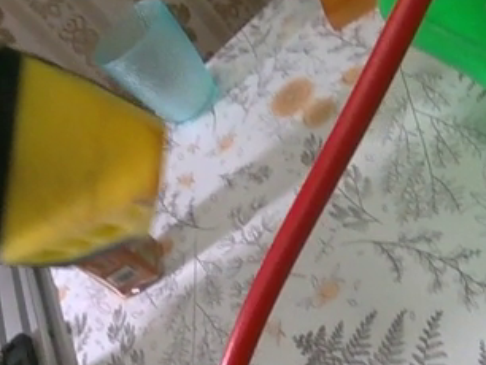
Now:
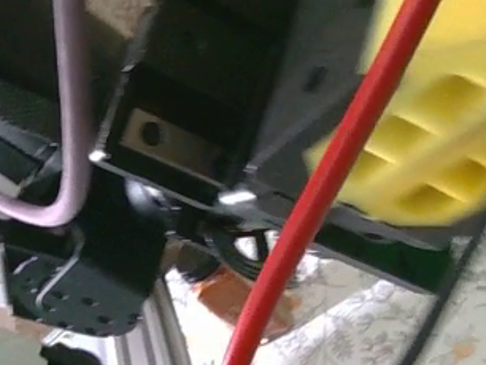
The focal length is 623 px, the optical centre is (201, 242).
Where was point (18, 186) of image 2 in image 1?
out of view
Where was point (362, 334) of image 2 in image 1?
[232, 278]
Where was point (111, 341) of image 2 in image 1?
out of view
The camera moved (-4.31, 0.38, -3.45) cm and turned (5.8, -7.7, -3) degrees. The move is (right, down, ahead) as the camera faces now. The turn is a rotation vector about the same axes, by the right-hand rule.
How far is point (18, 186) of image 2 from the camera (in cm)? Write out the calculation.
Match in image 1: out of view, so can't triangulate
Depth ≈ 24.5 cm
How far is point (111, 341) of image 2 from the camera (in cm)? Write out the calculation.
Match in image 1: out of view, so can't triangulate
Depth ≈ 69.5 cm
